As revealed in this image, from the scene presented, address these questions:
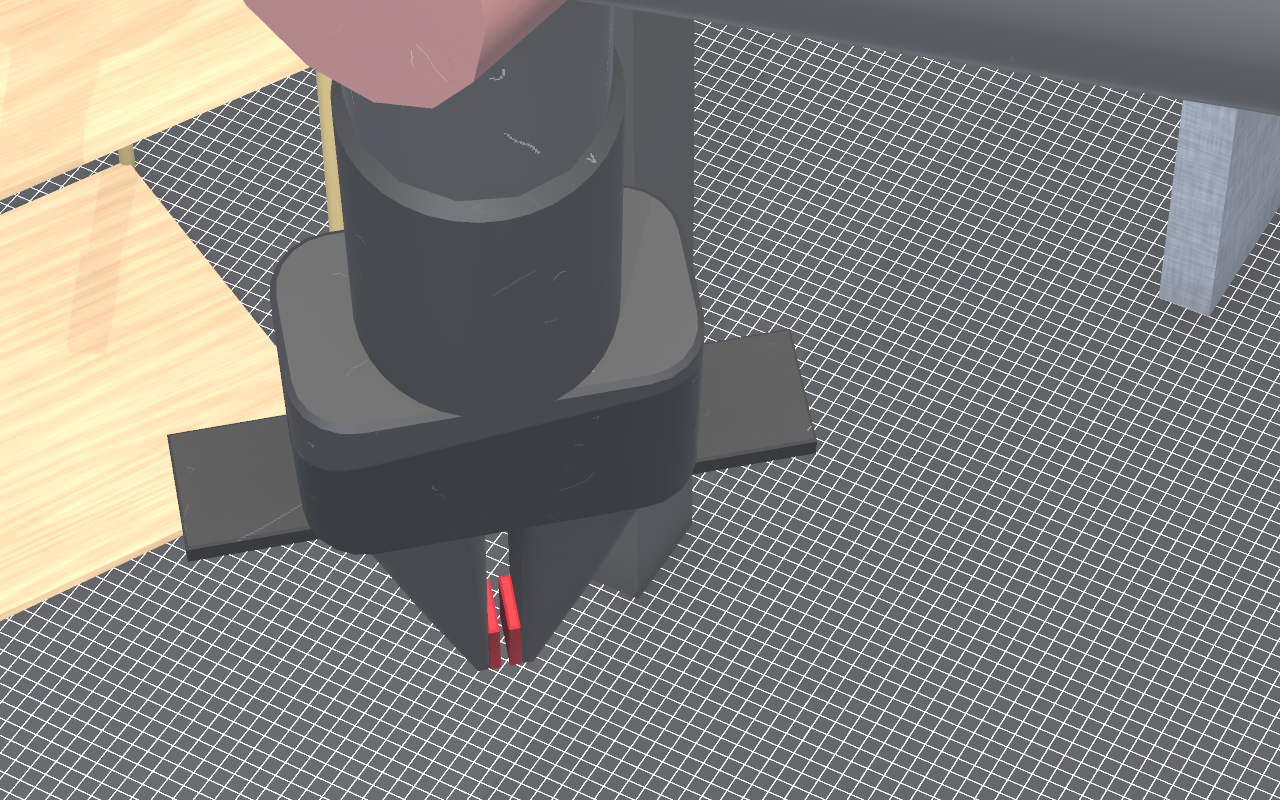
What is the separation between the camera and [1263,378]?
241.8 centimetres

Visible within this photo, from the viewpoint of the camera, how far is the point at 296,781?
2.23 m

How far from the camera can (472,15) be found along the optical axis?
21.95 inches

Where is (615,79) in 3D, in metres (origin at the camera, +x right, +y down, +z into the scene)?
(-0.004, -0.050, 0.649)

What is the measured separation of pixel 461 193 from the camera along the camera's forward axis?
0.64 m

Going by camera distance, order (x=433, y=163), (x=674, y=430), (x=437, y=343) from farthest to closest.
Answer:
(x=674, y=430)
(x=437, y=343)
(x=433, y=163)

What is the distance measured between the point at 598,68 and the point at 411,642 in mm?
1680

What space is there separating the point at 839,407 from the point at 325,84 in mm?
403

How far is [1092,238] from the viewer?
2.49m

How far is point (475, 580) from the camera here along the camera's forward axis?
0.79 metres

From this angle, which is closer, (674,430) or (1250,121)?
(674,430)

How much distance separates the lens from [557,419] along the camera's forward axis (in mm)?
715

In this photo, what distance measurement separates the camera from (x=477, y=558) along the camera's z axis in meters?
0.78

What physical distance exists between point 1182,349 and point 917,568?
230 mm

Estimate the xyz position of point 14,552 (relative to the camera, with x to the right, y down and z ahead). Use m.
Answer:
(-0.347, 0.085, 2.328)

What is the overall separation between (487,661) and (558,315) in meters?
0.18

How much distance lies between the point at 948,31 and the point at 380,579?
1.80 metres

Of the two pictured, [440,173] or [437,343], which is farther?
[437,343]

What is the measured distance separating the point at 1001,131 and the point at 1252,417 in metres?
0.27

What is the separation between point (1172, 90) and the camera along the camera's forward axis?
1.715 ft

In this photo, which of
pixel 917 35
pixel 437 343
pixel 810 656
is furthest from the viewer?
pixel 810 656

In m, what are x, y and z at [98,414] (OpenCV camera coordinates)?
(-0.309, 0.008, 2.397)

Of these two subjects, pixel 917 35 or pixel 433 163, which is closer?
pixel 917 35
